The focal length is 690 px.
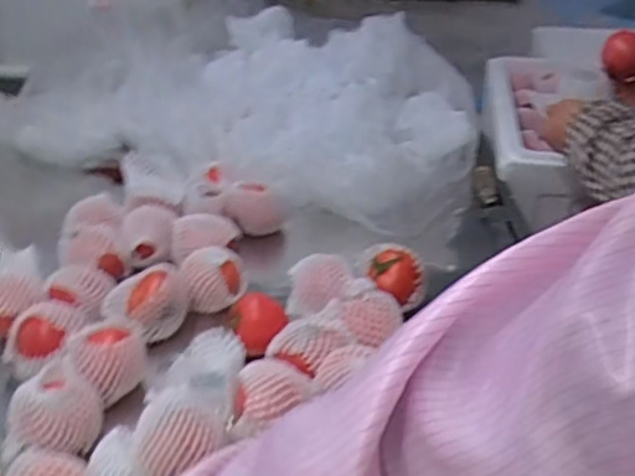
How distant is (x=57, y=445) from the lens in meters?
0.582

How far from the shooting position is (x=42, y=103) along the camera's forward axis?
41.54 inches

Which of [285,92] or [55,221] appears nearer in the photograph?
[285,92]

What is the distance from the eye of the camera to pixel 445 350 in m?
0.306

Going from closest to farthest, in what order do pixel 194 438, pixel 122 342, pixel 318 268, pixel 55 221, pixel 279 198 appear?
pixel 194 438 < pixel 122 342 < pixel 318 268 < pixel 279 198 < pixel 55 221

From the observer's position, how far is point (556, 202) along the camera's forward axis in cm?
102.5

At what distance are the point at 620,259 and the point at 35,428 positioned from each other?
0.506m

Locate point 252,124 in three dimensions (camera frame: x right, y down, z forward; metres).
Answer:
(-0.091, -0.160, 0.979)

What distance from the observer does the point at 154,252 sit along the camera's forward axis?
2.683ft

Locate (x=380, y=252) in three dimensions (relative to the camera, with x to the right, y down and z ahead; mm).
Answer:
(72, 16, 793)

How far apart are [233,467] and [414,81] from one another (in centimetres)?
79.9

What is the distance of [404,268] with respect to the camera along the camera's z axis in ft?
2.497

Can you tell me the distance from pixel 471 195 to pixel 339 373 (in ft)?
1.515

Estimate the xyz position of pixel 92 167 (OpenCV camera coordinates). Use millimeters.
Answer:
(-335, -104, 1042)

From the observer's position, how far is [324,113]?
3.159ft

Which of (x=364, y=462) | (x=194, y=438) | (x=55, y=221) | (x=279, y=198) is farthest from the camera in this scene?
(x=55, y=221)

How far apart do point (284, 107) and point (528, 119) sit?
0.469 metres

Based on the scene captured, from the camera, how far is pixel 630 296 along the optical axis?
237 mm

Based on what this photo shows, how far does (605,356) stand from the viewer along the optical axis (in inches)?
9.16

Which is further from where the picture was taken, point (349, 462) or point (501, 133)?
point (501, 133)

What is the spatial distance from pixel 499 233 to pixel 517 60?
1.648ft

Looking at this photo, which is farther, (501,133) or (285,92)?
(501,133)

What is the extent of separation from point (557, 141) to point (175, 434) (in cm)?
58.6
